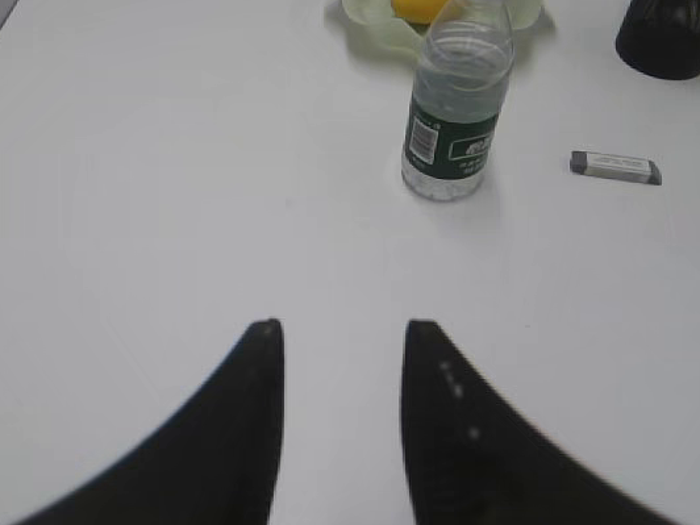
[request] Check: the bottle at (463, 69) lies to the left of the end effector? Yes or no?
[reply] No.
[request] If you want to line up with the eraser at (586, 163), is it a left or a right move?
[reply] Right.
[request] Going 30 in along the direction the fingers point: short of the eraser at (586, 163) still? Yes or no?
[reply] No.
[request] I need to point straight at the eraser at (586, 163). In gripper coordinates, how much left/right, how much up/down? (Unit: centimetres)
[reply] 18.2 cm right / 7.2 cm down.
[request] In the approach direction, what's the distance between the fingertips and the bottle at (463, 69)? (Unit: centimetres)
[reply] 28.0 cm.
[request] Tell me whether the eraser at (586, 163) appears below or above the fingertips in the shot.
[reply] Above.
